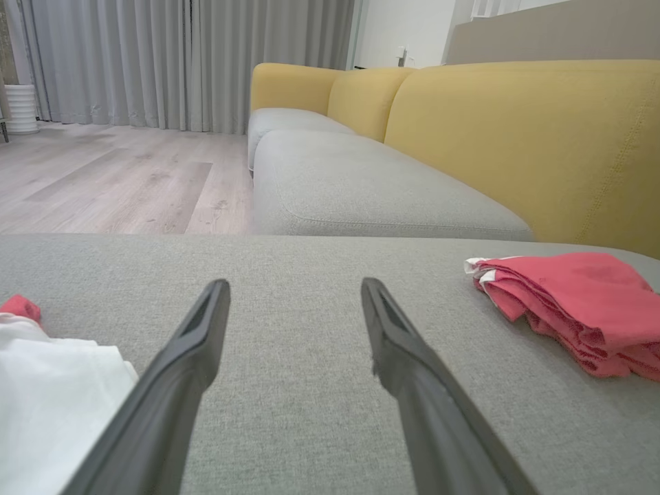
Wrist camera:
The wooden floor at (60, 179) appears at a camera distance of 61.2 inches.
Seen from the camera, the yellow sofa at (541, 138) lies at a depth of 31.9 inches.
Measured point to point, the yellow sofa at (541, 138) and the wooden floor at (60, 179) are 77.9 inches apart.
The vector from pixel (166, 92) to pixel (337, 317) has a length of 142.7 inches.
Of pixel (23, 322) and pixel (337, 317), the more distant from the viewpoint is pixel (337, 317).
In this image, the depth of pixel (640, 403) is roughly 9.4 inches.
